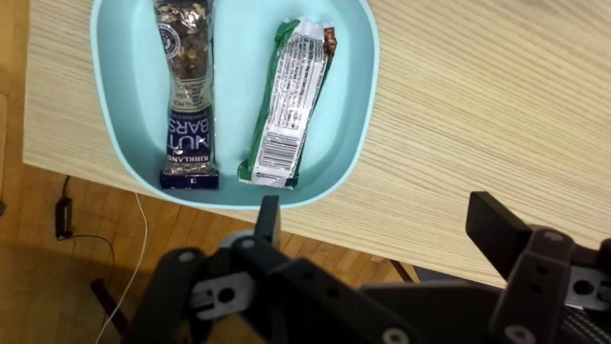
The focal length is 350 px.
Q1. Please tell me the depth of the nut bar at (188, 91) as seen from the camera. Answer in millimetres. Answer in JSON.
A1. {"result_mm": 242}

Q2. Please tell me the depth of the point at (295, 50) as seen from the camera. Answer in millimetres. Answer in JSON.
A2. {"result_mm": 240}

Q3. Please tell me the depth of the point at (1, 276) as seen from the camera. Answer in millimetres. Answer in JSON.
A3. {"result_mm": 1320}

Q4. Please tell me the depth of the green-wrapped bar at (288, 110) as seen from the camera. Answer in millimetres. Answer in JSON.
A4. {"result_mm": 265}

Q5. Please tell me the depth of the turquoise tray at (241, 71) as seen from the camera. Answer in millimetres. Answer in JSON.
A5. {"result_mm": 261}

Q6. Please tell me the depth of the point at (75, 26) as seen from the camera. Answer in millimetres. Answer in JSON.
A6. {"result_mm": 238}

